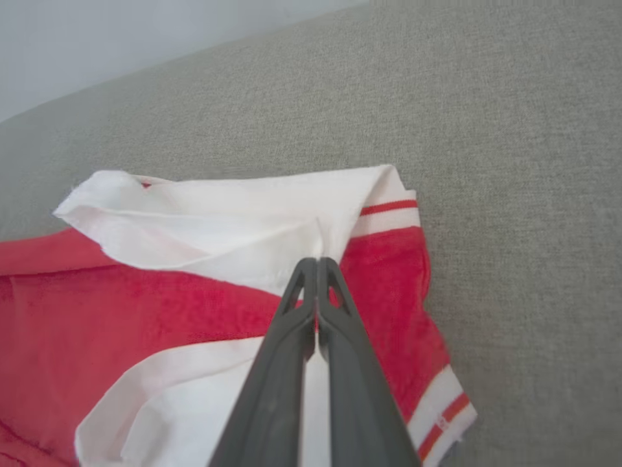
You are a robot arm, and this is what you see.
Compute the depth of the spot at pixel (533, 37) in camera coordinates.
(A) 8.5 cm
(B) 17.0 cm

(B)

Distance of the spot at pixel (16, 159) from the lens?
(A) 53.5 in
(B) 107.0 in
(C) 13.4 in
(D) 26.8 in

(C)

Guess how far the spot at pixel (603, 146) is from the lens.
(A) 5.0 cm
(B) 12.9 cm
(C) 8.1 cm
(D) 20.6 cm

(B)

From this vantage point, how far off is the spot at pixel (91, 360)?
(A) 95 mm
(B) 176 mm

(B)

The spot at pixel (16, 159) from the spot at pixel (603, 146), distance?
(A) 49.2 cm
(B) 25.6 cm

(A)

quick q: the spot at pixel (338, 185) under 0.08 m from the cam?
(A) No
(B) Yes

(A)

